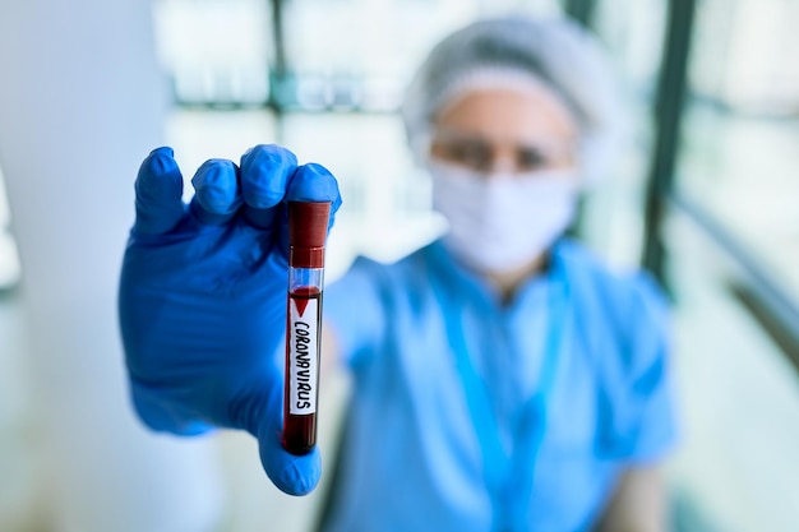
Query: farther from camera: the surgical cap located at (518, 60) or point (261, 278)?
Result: It's the surgical cap located at (518, 60).
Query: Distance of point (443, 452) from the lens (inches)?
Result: Estimated at 37.0 in.
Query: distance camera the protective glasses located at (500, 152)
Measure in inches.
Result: 36.6 in.
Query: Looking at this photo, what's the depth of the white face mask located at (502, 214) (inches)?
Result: 36.6 in from the camera.
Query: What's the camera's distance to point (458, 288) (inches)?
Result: 38.6 in.
